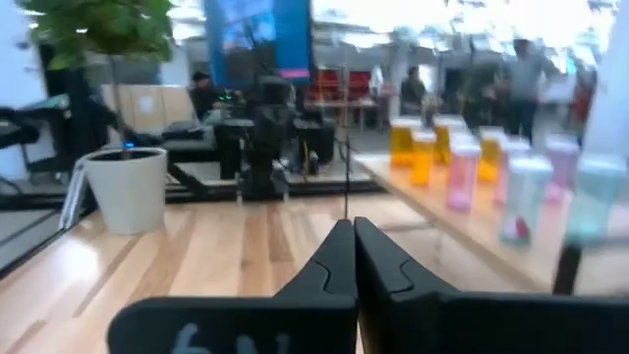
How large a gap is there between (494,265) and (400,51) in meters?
3.984

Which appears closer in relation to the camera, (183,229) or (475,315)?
(475,315)

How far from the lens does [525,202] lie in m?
0.229

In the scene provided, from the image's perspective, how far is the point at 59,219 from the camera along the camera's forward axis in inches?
25.06

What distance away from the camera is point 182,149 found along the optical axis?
1.128m

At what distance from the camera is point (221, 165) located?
3.875 feet

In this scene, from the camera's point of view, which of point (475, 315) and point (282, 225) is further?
point (282, 225)

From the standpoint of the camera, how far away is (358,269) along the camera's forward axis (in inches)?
3.27

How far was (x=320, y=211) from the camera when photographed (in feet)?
2.259

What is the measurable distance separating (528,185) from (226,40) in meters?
1.361

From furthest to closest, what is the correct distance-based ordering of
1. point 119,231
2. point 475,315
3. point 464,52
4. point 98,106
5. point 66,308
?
1. point 464,52
2. point 98,106
3. point 119,231
4. point 66,308
5. point 475,315

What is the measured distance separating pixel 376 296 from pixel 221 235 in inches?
21.57

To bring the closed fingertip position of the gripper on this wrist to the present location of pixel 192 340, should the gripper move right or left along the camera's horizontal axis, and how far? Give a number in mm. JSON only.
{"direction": "left", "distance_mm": 25}

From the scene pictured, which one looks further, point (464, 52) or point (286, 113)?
point (464, 52)

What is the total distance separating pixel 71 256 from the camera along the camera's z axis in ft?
1.637

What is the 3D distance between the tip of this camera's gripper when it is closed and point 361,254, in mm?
29

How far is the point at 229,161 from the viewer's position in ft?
3.814

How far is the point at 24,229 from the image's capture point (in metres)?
0.593

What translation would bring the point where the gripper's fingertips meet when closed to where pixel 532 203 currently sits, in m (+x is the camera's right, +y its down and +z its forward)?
(0.146, 0.000, 0.118)

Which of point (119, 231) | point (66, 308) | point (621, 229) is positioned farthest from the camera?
point (119, 231)

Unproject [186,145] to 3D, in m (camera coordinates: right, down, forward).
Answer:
(-0.472, -0.118, 1.135)

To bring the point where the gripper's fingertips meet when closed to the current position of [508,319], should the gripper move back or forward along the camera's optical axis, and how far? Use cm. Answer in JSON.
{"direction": "back", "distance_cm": 7.5}

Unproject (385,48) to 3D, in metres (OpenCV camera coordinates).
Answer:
(0.827, -1.552, 3.781)

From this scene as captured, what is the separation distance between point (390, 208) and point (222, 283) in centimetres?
41.2

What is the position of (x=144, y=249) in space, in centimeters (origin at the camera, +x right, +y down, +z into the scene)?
(-28.7, 11.9, 52.3)

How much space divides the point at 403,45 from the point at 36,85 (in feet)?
14.226

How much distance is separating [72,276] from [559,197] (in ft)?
2.058
